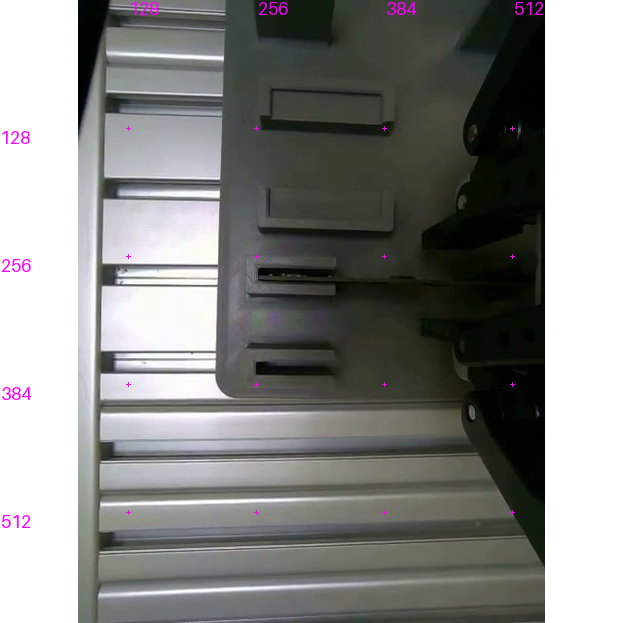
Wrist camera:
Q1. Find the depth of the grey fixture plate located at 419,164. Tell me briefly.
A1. Roughly 17.4 cm.

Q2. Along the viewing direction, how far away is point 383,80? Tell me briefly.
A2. Approximately 17.4 cm.

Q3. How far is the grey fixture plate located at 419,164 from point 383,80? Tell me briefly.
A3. The distance is about 4.3 cm.

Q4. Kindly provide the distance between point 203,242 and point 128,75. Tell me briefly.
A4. About 8.6 cm, straight-line.

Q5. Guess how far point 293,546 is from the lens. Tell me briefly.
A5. It's about 17.5 cm away.

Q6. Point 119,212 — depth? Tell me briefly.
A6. Point 119,212 sits about 17.4 cm away.

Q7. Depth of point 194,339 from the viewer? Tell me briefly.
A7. Roughly 17.4 cm from the viewpoint.

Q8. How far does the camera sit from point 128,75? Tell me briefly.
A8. It's roughly 17.6 cm from the lens.

